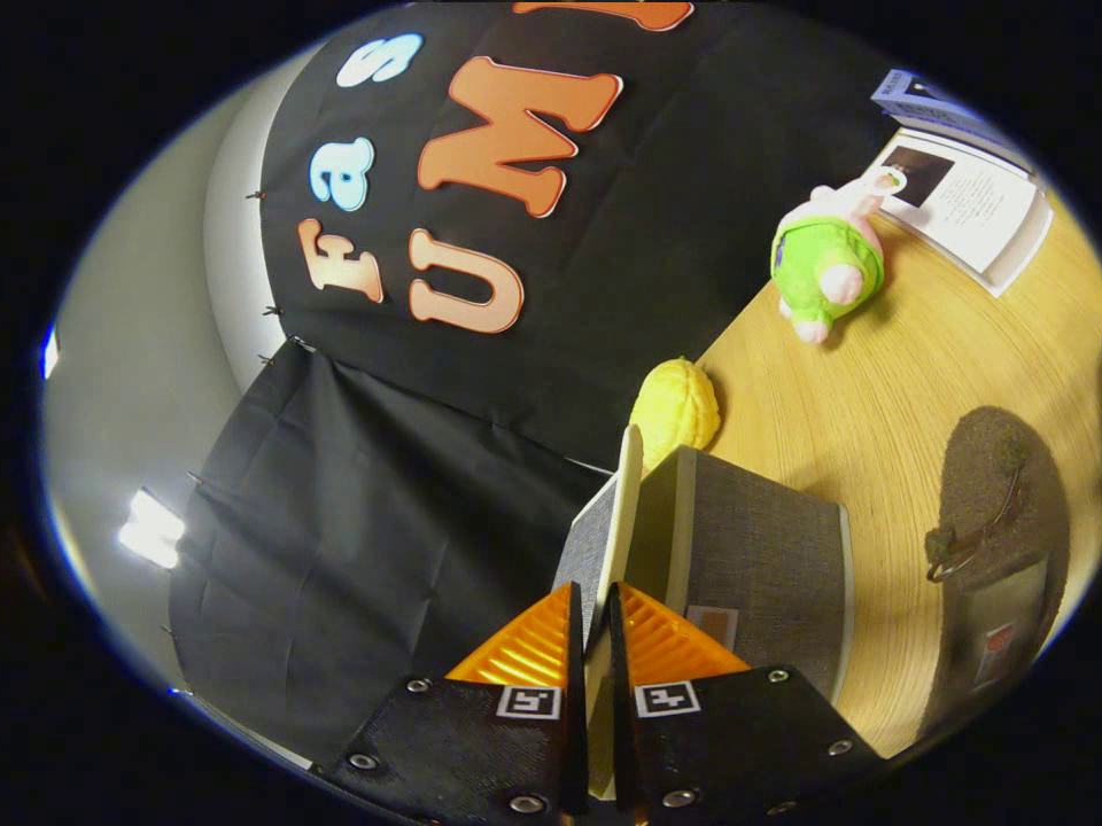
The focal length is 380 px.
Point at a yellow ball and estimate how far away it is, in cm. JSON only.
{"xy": [674, 414], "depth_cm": 47.4}
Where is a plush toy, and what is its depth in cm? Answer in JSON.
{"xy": [827, 267], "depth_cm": 23.0}
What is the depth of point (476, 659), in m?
0.084
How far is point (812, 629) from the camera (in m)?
0.167
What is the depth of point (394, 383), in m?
1.165
